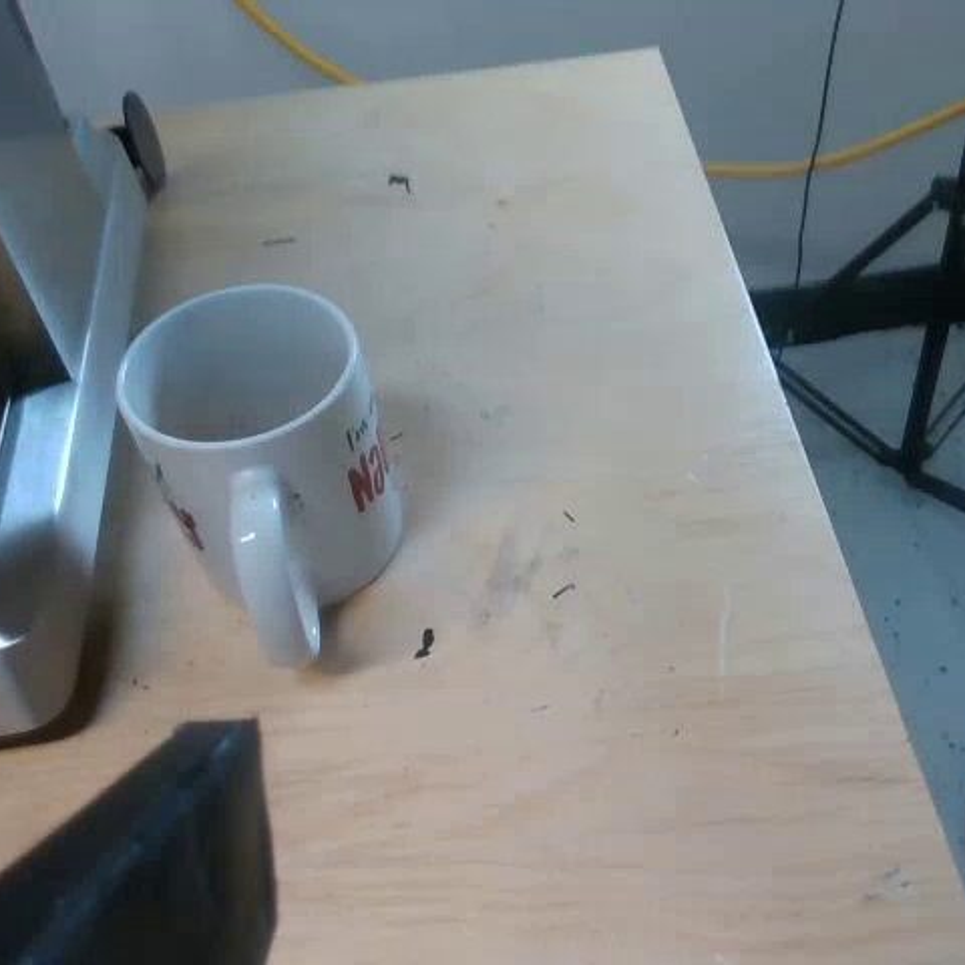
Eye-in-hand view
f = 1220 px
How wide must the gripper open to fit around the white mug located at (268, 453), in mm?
I'd put it at 78 mm.
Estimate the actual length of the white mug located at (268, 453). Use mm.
Roughly 123 mm.
